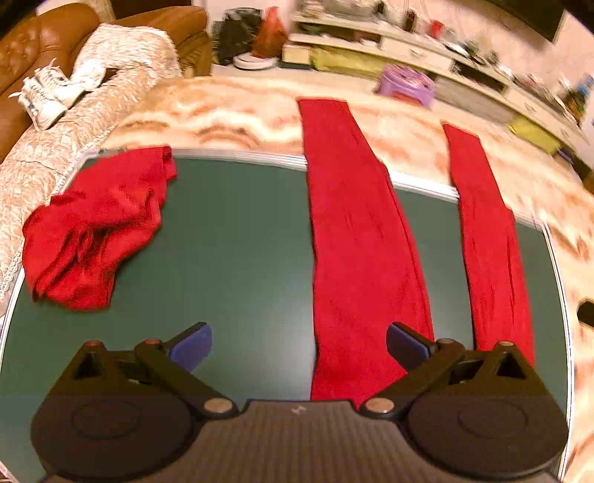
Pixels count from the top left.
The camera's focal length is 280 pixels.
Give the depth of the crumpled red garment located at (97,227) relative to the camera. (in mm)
236 millimeters
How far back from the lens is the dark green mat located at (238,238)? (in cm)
30.9 centimeters
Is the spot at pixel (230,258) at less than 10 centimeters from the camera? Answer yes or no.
No
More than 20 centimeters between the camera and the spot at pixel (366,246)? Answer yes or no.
Yes
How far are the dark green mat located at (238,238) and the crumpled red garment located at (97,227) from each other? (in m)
0.165 meters
